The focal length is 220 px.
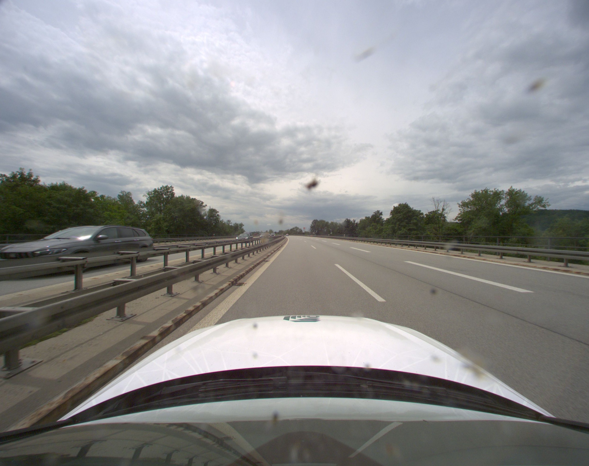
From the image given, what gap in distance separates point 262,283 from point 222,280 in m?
1.19

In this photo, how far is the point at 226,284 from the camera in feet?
20.4

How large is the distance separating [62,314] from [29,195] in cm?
3583

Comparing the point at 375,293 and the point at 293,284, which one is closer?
the point at 375,293

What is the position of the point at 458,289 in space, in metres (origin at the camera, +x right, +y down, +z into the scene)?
(4.07, 1.44, 5.59)

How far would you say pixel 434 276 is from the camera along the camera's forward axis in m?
7.23

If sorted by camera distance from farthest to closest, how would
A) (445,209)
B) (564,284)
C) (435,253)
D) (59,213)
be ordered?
(445,209) → (59,213) → (435,253) → (564,284)

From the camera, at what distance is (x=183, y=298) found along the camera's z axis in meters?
4.67

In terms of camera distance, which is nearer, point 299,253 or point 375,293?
point 375,293

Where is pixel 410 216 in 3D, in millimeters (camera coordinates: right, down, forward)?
(25125, -3280, 49658)

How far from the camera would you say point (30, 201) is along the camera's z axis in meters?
25.1

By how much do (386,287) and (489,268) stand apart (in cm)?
562

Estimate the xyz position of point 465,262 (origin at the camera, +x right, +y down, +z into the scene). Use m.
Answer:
(7.70, 1.40, 10.20)

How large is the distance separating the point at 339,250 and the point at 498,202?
58.7 m

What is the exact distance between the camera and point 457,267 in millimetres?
8792

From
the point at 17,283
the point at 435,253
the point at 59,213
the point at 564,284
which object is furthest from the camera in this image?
the point at 59,213

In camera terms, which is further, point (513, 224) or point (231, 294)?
point (513, 224)

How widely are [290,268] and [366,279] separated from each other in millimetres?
3529

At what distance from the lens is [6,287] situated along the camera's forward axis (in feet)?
14.9

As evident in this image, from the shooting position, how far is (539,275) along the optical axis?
23.1ft

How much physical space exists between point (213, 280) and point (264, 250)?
37.9ft

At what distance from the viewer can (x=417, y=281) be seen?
657cm

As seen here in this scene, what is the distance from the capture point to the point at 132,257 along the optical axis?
5.46 m
